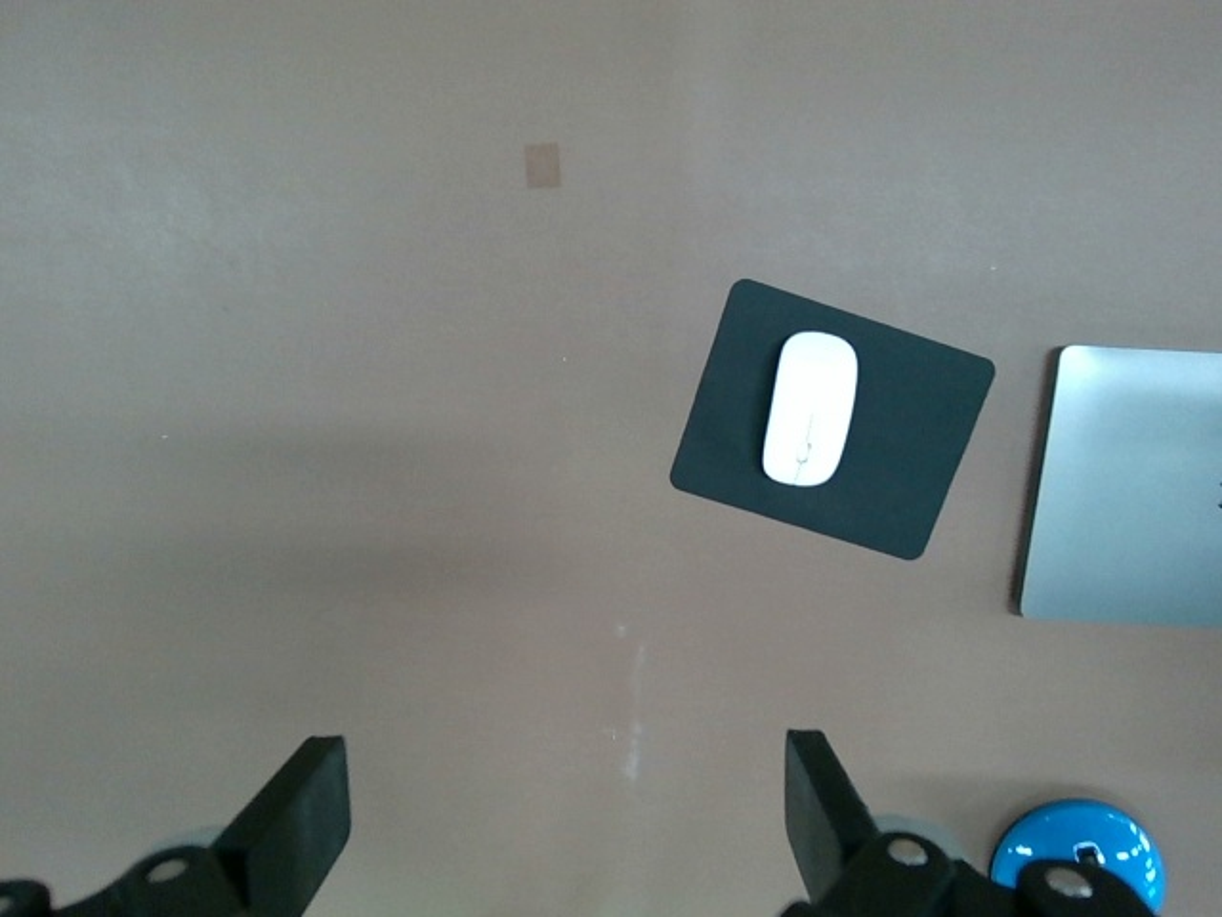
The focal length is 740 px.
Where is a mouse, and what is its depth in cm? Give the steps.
Location: (816, 367)
Opposite edges: (798, 486), (825, 334)
Apparent size = √((825 − 798)² + (486 − 334)²) = 154 px
True size ≈ 11.2 cm
Distance from the camera = focal length × true size / apparent size = 740 × 11.2 / 154 = 53.8 cm
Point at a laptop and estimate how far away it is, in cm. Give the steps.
Location: (1127, 520)
Opposite edges: (1120, 621), (1135, 350)
Apparent size = √((1135 − 1120)² + (621 − 350)²) = 271 px
True size ≈ 21.0 cm
Distance from the camera = focal length × true size / apparent size = 740 × 21.0 / 271 = 57.3 cm
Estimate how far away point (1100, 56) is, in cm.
50.6
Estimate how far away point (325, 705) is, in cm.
60.0
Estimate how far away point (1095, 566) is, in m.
0.566
